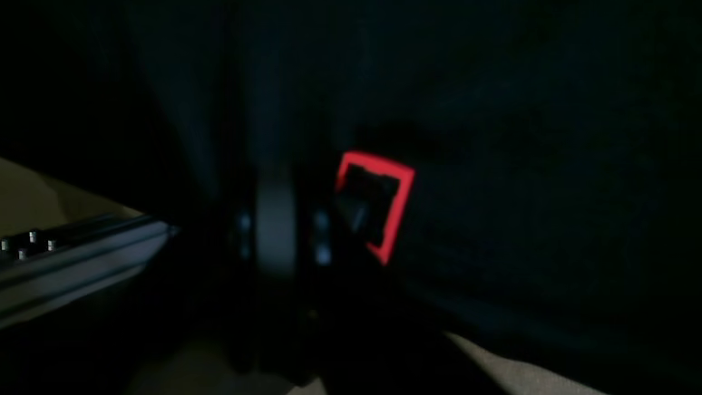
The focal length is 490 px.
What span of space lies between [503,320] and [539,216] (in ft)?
0.134

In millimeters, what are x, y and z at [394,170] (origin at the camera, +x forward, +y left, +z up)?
(194, -16, 10)

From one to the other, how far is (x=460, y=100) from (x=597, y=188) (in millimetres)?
53

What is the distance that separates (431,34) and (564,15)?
0.042 meters

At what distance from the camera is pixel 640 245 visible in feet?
0.557

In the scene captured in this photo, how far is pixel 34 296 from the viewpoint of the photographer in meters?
0.406

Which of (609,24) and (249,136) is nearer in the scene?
(609,24)

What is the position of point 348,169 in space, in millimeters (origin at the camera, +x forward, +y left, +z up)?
(200, 2, 11)

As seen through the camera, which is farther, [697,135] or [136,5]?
[136,5]

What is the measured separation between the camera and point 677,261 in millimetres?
166

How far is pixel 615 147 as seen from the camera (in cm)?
16.9

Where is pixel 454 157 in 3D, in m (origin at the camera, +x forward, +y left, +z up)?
(0.190, -0.037, 0.014)

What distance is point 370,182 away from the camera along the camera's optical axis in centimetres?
19.6

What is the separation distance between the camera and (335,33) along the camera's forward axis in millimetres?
203

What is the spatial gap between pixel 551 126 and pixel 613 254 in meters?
0.046

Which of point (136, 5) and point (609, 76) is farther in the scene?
point (136, 5)

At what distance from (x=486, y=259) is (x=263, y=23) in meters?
0.135

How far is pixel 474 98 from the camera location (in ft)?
0.605

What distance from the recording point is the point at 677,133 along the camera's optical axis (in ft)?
0.530

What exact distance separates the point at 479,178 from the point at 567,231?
33 mm

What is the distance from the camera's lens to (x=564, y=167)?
0.175 metres
